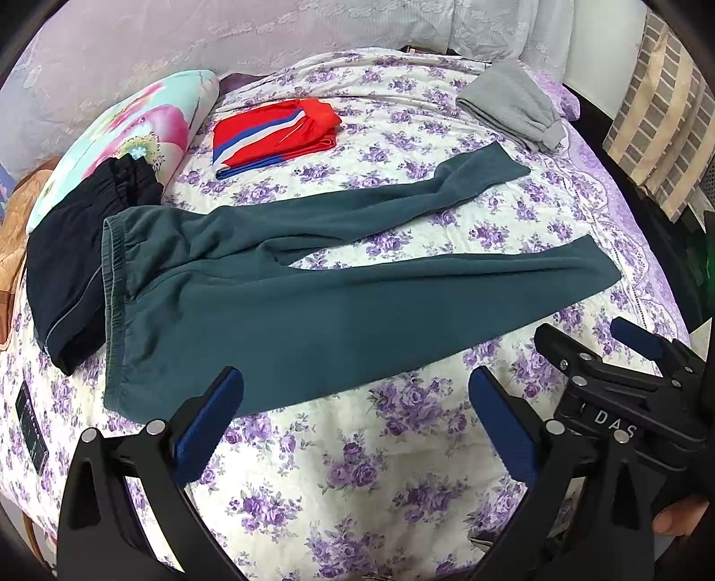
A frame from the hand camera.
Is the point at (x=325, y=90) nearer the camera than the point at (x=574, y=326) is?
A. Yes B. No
B
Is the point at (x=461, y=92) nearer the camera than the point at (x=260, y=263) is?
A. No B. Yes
A
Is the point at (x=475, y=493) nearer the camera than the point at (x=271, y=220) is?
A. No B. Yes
B
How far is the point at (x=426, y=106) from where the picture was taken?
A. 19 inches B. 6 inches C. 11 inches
A
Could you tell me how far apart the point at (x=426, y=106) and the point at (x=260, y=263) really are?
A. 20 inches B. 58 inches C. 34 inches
A
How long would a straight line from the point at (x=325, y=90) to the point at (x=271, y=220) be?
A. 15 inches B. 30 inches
A
